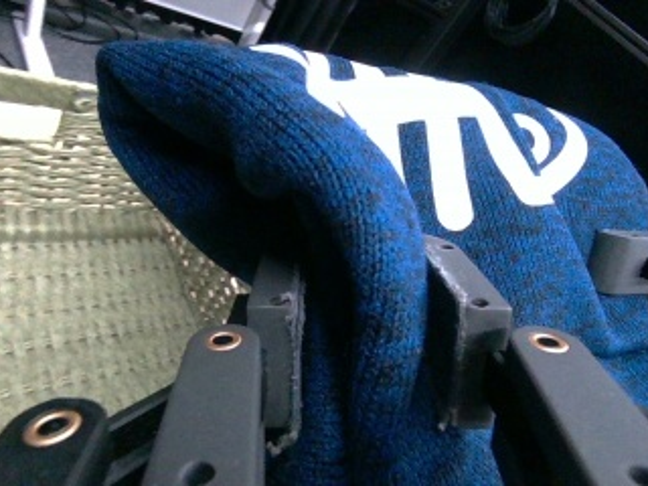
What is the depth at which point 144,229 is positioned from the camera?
0.366m

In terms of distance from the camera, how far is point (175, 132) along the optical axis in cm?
10.2

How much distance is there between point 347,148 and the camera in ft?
0.266

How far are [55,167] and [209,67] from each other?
10.87 inches

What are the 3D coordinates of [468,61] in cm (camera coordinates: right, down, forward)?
(52.0, -65.2, 157.9)

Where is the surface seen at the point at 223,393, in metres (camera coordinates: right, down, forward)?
(-0.013, 0.020, 0.059)

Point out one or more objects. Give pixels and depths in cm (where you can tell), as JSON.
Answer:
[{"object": "hat", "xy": [418, 191]}, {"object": "basket", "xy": [13, 274], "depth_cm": 28.7}]

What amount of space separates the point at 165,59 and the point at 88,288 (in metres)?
0.266

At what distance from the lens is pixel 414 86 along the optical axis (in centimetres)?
15.4

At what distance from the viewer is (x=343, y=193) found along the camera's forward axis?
3.09 inches

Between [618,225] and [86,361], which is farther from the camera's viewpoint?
[86,361]

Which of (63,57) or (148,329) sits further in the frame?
(63,57)

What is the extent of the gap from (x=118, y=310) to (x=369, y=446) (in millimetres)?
278

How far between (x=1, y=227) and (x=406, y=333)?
0.330m

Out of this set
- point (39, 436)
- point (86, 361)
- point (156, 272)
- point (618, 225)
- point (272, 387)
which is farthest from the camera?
point (156, 272)

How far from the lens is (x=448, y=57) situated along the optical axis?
5.279 ft

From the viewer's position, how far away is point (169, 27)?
6.669 feet

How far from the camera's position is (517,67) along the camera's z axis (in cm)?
150.7
